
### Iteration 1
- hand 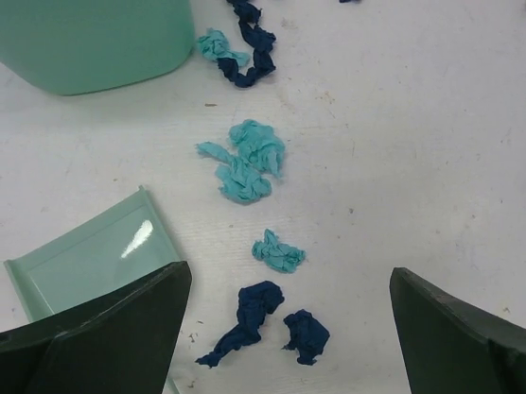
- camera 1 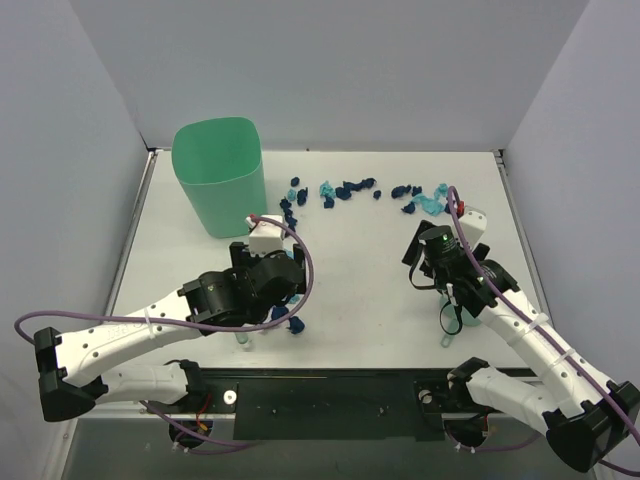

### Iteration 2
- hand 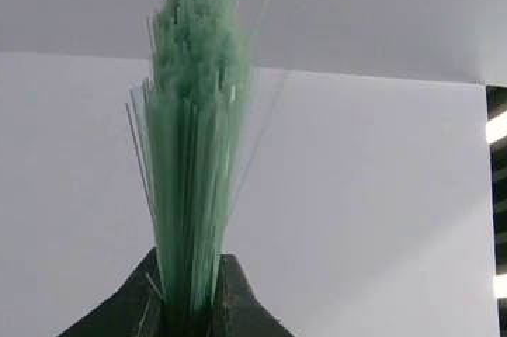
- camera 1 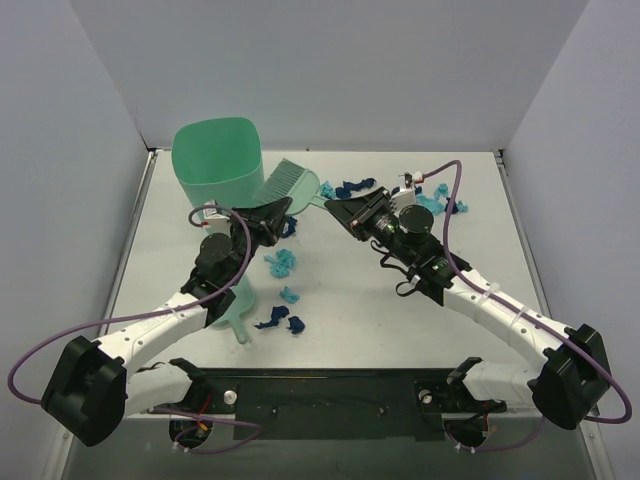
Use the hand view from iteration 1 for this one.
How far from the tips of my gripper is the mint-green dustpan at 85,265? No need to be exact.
29cm

